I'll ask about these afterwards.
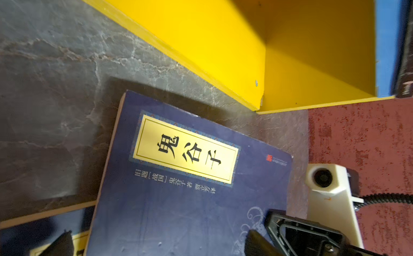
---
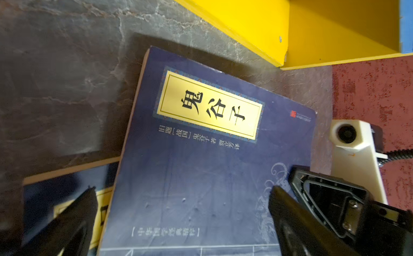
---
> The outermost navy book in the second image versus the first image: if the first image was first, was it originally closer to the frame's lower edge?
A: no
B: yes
B
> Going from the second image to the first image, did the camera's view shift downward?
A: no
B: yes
A
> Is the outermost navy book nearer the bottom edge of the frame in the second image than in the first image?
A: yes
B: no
B
